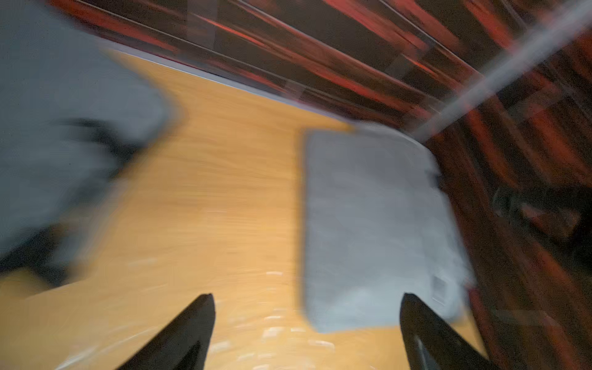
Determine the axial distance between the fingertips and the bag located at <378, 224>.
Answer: 289 millimetres
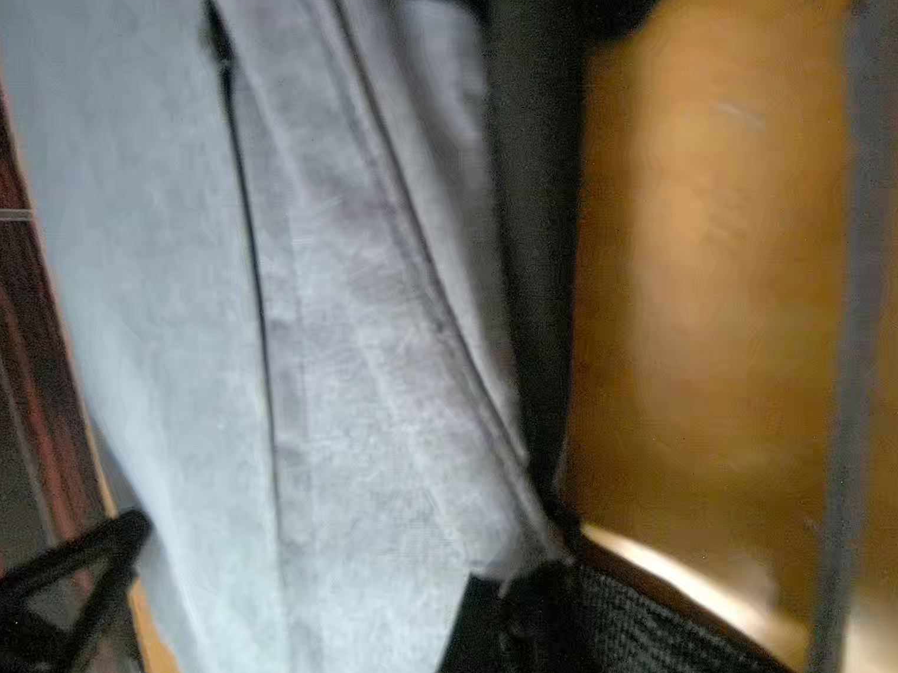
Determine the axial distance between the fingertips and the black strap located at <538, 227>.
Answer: 18 millimetres
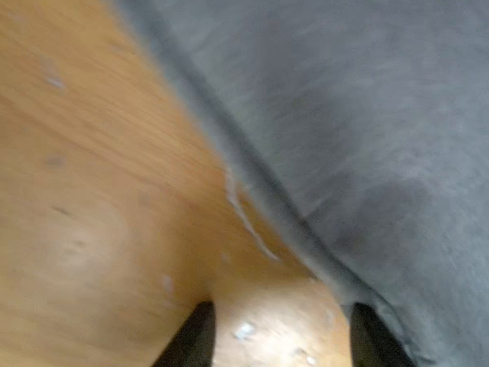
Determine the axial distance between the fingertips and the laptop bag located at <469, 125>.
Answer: 22 millimetres
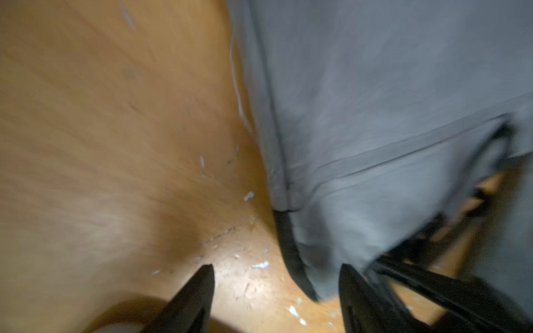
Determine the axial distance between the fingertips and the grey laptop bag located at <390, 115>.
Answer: 59 millimetres
